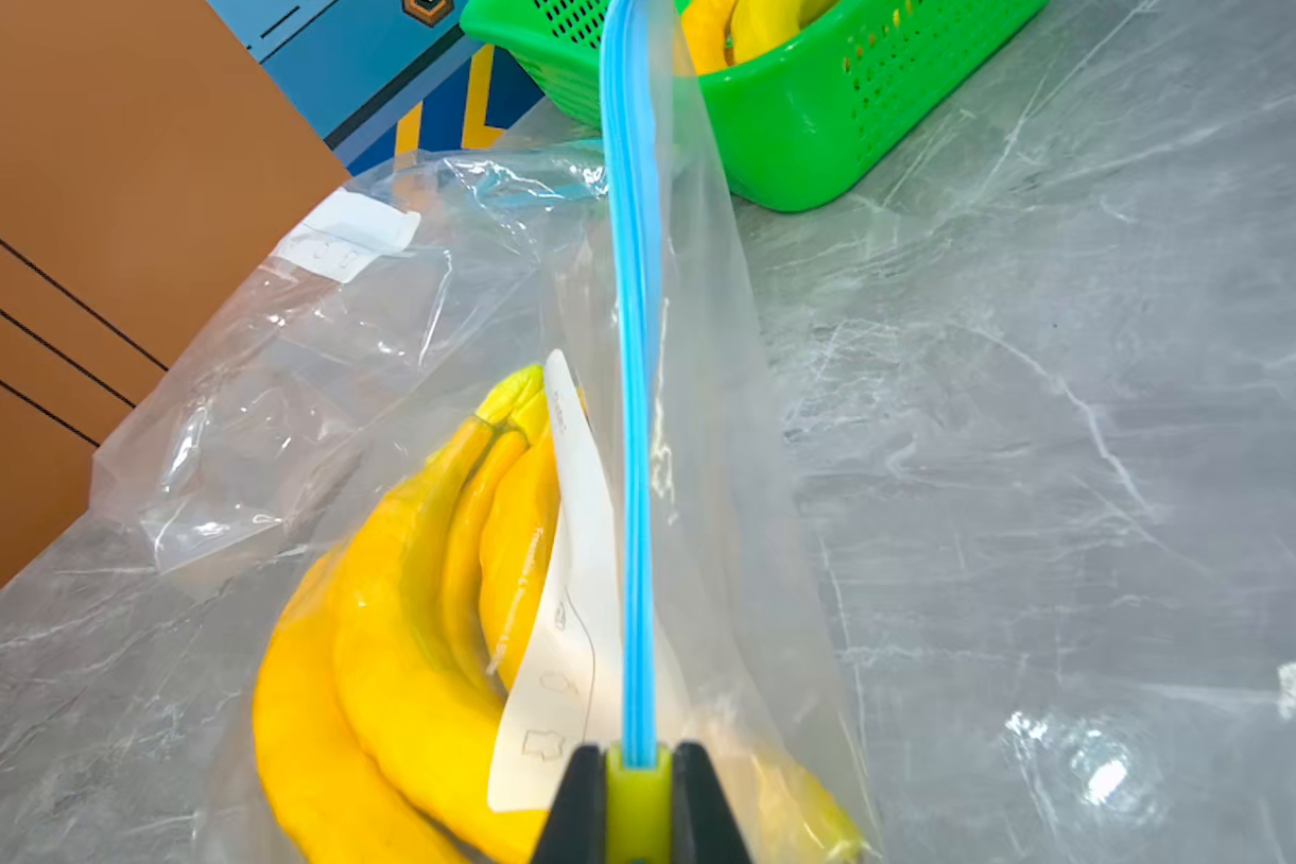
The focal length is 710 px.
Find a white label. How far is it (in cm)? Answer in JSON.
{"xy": [349, 232], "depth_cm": 39.6}
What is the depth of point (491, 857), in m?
0.188
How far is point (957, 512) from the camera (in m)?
0.235
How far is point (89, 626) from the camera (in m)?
0.434
